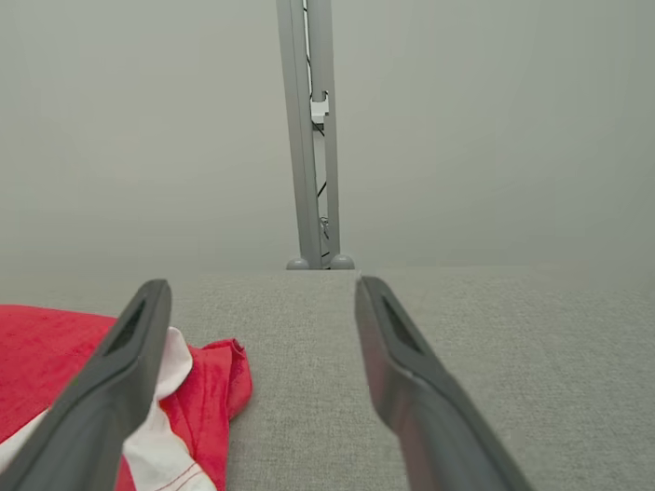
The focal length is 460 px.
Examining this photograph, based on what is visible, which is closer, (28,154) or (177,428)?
(177,428)

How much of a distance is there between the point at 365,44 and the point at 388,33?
3.2 centimetres

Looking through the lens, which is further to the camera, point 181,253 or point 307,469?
point 181,253

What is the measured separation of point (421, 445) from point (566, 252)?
763 millimetres

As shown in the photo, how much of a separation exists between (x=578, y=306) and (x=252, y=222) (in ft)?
1.551

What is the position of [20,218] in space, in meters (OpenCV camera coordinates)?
(-0.536, -0.044, 0.743)

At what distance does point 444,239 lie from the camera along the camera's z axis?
0.761m

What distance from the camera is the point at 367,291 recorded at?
10.4 centimetres

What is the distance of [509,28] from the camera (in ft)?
2.013

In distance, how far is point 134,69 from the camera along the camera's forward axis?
0.632 metres

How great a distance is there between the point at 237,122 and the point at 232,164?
0.066 metres

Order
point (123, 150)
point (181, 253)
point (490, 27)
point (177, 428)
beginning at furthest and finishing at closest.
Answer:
point (181, 253)
point (123, 150)
point (490, 27)
point (177, 428)

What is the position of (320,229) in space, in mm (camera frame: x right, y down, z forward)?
(-13, -25, 767)

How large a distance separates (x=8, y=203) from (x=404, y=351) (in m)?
0.860

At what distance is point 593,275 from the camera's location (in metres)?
0.457

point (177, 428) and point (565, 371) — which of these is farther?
point (565, 371)

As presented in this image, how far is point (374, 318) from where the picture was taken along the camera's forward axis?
9.8 cm

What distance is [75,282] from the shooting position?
18.61 inches

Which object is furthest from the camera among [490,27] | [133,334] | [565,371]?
[490,27]

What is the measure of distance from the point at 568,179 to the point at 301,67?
0.409 m

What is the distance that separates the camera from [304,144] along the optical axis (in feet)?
2.263

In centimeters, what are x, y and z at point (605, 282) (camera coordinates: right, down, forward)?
(23.8, 3.1, 44.2)

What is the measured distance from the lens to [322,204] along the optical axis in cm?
74.5
